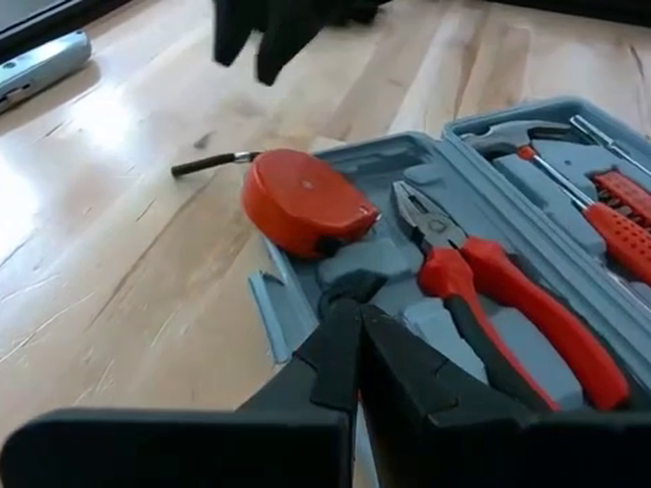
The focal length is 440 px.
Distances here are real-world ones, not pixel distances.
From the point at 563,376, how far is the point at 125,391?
19.0cm

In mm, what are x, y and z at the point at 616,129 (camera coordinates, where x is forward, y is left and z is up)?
(288, -188, 74)

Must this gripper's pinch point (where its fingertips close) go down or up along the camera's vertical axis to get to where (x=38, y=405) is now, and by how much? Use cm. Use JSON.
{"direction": "down", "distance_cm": 5.3}

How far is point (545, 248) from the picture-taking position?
214mm

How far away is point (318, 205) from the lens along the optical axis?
0.715 feet

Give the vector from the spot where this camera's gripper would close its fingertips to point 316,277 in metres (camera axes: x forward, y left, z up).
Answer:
(0.112, 0.012, 0.003)

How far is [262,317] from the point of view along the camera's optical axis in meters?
0.22

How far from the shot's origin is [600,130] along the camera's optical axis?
0.29 metres

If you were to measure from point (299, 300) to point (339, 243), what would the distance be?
3.5 centimetres

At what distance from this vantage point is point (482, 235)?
0.23m

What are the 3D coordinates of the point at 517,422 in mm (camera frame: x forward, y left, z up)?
(37, -16, -15)

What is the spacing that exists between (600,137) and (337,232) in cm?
19.8

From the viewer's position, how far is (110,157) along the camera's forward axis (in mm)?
315

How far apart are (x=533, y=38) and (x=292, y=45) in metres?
0.33

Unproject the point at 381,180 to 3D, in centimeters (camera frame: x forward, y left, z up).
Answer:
(27.7, -3.5, 3.9)

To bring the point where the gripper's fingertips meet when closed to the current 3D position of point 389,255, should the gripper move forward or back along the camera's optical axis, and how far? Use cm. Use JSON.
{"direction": "forward", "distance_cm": 11.0}

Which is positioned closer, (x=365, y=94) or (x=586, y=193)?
(x=586, y=193)

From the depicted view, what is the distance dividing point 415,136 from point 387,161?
0.03m

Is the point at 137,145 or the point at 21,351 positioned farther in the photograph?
the point at 137,145

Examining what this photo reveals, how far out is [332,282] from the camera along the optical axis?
213mm

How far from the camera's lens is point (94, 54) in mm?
418

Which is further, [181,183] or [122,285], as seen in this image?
[181,183]

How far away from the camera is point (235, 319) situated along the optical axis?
0.754ft

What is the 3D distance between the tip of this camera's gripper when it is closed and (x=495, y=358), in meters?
0.09

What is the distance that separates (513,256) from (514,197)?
0.04 metres

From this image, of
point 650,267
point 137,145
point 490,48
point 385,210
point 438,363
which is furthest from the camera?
point 490,48

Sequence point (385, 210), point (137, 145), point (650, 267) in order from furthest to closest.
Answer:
point (137, 145)
point (385, 210)
point (650, 267)
